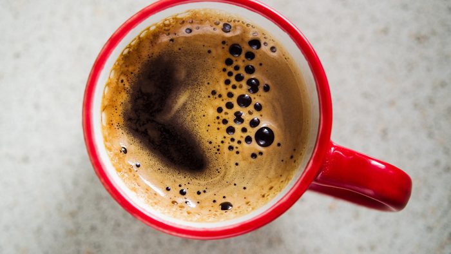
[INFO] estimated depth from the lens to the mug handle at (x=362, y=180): 21.7 cm
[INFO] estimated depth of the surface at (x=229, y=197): 24.1 cm
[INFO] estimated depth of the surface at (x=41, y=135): 26.2 cm
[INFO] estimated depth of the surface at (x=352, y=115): 26.5 cm
